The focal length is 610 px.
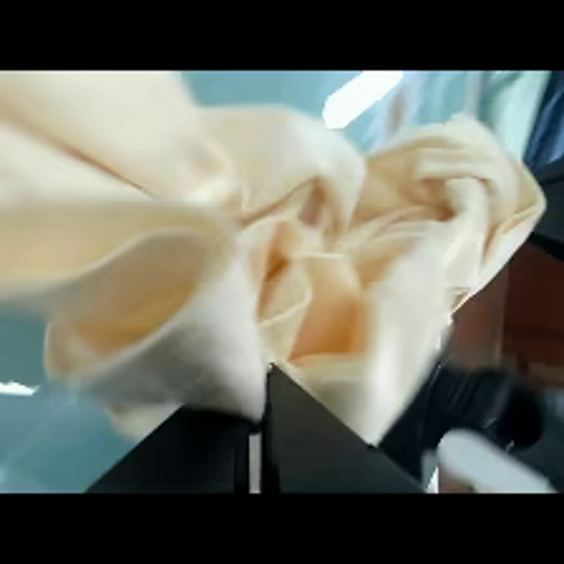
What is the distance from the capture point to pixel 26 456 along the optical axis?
0.279m

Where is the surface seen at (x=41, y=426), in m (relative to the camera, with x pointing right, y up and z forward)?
(-0.104, -0.063, 0.283)

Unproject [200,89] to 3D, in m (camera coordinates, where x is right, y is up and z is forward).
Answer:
(-0.033, 0.107, 0.319)

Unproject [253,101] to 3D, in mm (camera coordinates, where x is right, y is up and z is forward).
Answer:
(-6, 113, 359)

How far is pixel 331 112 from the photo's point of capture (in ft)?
1.439

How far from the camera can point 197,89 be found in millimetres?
318

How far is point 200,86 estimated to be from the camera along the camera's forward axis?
12.54 inches

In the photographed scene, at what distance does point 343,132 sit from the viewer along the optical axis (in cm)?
46.1

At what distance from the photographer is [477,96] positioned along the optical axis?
712 millimetres

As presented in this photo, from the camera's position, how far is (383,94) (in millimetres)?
507

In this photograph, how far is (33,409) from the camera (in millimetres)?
278

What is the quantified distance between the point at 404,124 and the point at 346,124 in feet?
0.379

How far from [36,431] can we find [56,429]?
11mm

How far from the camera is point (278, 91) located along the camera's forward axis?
37.9 cm
